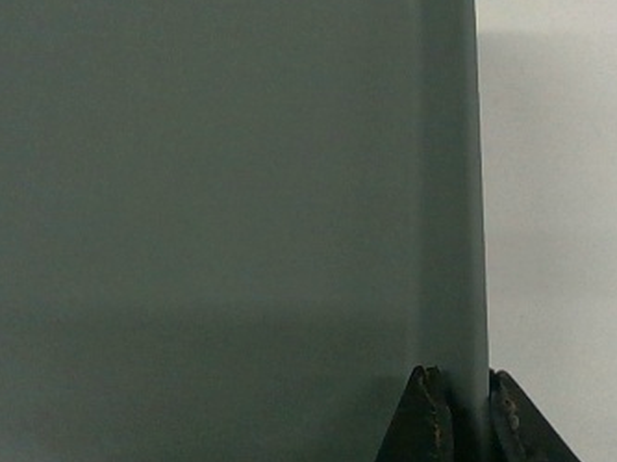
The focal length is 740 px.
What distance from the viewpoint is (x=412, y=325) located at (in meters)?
0.114

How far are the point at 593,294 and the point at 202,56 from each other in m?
0.106

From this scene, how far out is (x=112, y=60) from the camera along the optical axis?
0.144m

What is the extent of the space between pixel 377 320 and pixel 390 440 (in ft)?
0.112

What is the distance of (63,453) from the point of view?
109 mm

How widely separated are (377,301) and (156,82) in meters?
0.060

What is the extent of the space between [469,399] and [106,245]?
2.55 inches

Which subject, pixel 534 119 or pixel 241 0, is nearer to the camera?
pixel 241 0

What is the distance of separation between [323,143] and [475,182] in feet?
0.128

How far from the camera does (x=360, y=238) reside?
0.123m

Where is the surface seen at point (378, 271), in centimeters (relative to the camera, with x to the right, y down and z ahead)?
(1.2, 0.7, 11.9)

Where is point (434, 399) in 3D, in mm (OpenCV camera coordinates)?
(15, 20, 89)

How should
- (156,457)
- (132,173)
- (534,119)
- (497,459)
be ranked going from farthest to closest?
(534,119)
(132,173)
(156,457)
(497,459)

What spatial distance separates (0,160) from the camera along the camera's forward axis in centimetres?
13.5

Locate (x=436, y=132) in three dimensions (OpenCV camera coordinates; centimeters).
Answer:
(2.1, -1.6, 12.2)

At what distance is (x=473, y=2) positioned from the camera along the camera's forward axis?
120mm

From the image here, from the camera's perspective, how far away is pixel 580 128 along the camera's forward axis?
0.198 m

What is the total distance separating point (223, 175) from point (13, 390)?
4.7cm

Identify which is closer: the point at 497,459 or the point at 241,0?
the point at 497,459

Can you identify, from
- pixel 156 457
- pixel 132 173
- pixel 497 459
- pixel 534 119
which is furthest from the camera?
pixel 534 119

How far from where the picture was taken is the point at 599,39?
0.696 feet

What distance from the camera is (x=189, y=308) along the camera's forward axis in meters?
0.118
